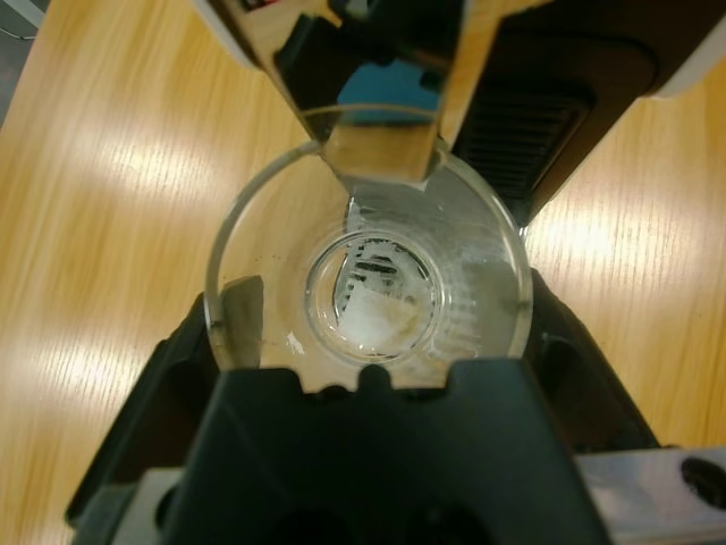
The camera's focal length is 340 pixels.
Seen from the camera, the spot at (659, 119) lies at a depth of 17.0 cm.
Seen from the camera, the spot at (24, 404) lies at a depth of 22.7 cm.
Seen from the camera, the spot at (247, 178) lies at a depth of 21.3 cm.
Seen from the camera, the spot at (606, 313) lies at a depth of 16.5 cm.
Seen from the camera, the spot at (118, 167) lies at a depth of 23.4 cm.
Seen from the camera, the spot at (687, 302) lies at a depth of 15.9 cm.
